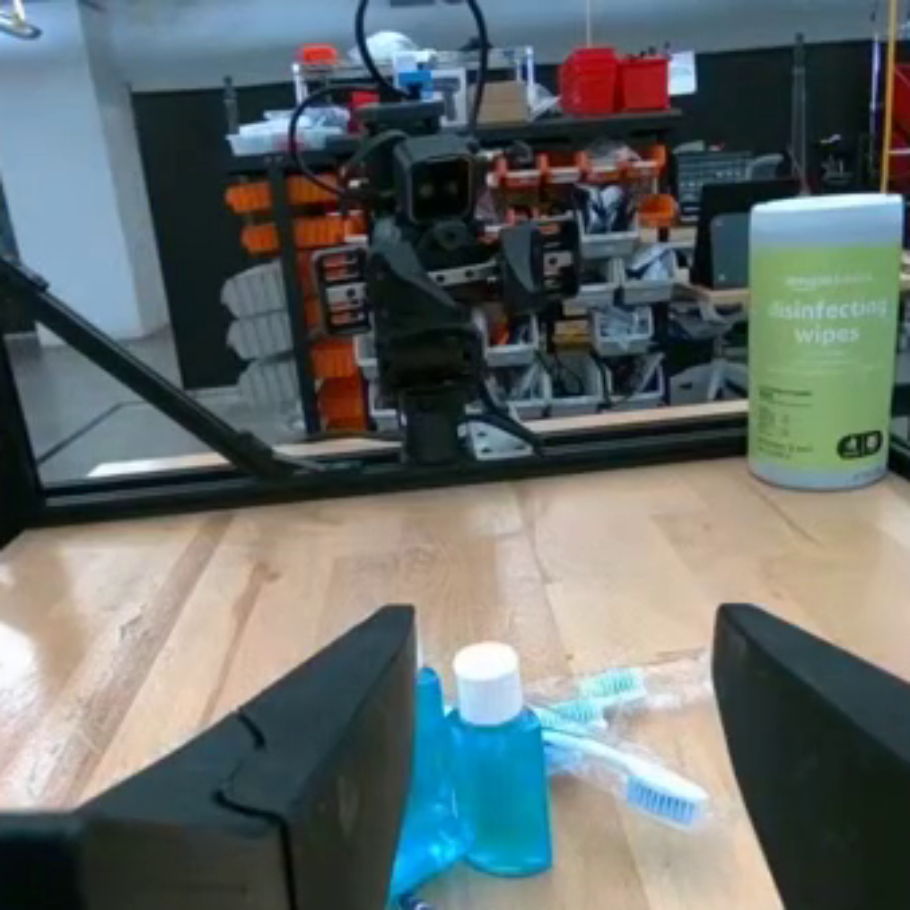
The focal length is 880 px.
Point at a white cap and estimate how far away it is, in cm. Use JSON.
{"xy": [485, 663], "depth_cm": 30.1}
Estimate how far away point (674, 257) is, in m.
2.35
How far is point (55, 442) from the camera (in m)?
3.91
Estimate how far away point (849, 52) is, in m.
4.72
